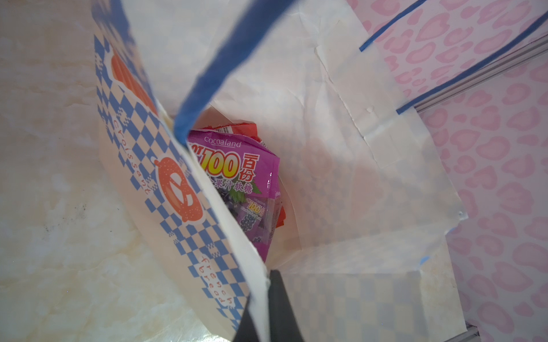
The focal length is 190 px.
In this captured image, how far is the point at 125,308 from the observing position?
0.238 m

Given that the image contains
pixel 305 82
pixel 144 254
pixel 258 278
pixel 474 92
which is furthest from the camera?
pixel 474 92

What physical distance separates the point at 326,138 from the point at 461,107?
792 mm

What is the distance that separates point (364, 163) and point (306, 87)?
11.1 cm

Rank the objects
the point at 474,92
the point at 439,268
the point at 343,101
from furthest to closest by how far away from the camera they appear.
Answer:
the point at 474,92 → the point at 439,268 → the point at 343,101

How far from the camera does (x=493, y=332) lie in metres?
0.596

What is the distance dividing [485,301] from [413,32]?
2.576 feet

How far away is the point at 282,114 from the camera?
11.01 inches

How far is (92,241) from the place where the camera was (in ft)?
0.781

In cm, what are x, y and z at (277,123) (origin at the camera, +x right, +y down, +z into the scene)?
(0.4, -6.7, 28.9)

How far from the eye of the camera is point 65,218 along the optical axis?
0.231 metres

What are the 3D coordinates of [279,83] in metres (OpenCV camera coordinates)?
(0.006, -0.108, 0.254)

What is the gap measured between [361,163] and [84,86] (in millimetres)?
399

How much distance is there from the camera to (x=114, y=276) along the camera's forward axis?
240 millimetres

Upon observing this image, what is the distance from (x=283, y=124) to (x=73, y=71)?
31.7cm

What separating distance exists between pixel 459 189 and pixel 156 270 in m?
0.930

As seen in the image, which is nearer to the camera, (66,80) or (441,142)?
(66,80)

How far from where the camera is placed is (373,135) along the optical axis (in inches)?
8.11

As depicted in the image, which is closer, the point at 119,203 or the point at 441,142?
the point at 119,203

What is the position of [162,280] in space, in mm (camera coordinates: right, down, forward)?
(-155, 142, 263)

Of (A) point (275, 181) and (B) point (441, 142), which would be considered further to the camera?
(B) point (441, 142)

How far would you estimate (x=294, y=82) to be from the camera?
24.6 cm

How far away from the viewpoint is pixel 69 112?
0.258 metres
